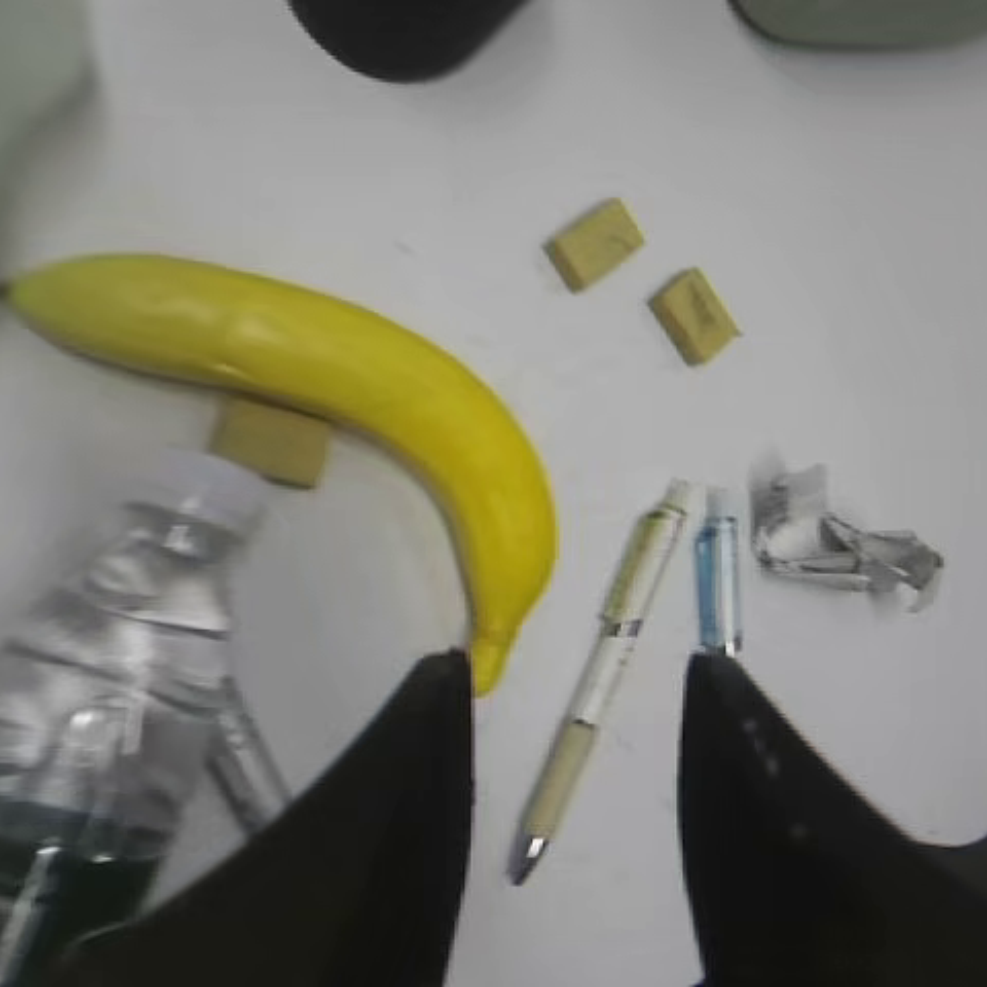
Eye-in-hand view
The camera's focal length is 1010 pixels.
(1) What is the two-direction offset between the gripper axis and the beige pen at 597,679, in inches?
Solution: It's 0.4 in to the right and 4.9 in down.
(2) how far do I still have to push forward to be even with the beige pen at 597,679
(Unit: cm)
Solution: About 20.1 cm, forward only.
